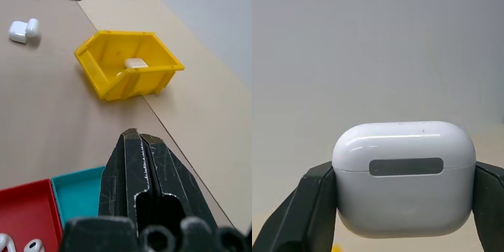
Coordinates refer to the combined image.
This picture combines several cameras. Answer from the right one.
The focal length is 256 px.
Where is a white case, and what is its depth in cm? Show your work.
Position in the image: (404, 187)
Endpoints: (337, 182), (473, 176)
Size in the image = √((473 - 337)² + (182 - 176)²) = 136 px
Physical size ≈ 4.7 cm
Distance = focal length · physical size / size in the image = 256 · 4.7 / 136 = 8.8 cm
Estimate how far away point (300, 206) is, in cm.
6.6
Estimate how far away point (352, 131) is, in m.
0.09
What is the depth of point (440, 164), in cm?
8.4
